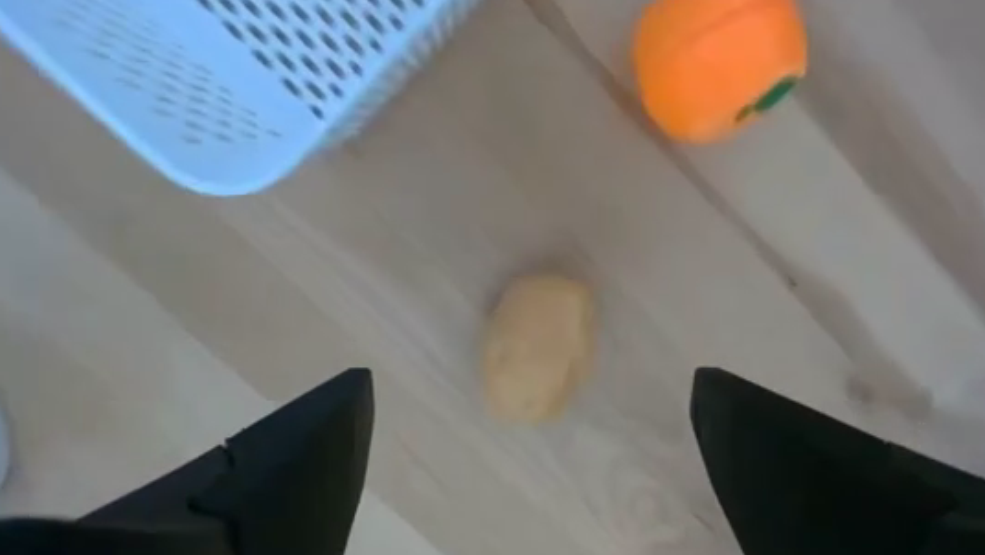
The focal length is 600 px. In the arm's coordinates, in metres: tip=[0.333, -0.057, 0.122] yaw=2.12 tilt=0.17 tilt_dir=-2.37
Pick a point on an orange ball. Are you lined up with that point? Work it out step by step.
Orange ball: at (723, 33)
Spot straight below the gripper: (524, 291)
Offset right in the picture ≈ 0.057 m
Offset up in the picture ≈ 0.084 m
Picture right, in the arm's axes = (cos(yaw), sin(yaw)) = (cos(2.12), sin(2.12)) = (-0.522, 0.853)
Picture up, in the arm's axes = (-sin(yaw), cos(yaw)) = (-0.853, -0.522)
Move = offset right * picture right + offset up * picture up = 0.057 * (-0.522, 0.853) + 0.084 * (-0.853, -0.522) = (-0.101, 0.005) m
Goal = tip + move = (0.333, -0.057) + (-0.101, 0.005) = (0.232, -0.052) m
Length of the move = sqrt((-0.101)^2 + 0.005^2) = 0.101 m
Lined up (within 0.02 m)? 0.101 >= 0.02, so no
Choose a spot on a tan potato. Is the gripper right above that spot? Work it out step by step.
Tan potato: at (539, 348)
Spot straight below the gripper: (524, 291)
Offset right in the picture ≈ 0.005 m
Offset up in the picture ≈ -0.019 m
Picture right, in the arm's axes = (cos(yaw), sin(yaw)) = (cos(2.12), sin(2.12)) = (-0.522, 0.853)
Picture up, in the arm's axes = (-sin(yaw), cos(yaw)) = (-0.853, -0.522)
Move = offset right * picture right + offset up * picture up = 0.005 * (-0.522, 0.853) + (-0.019) * (-0.853, -0.522) = (0.014, 0.014) m
Goal = tip + move = (0.333, -0.057) + (0.014, 0.014) = (0.347, -0.043) m
Length of the move = sqrt(0.014^2 + 0.014^2) = 0.01980 m
Lined up (within 0.02 m)? 0.01980 < 0.02, so yes
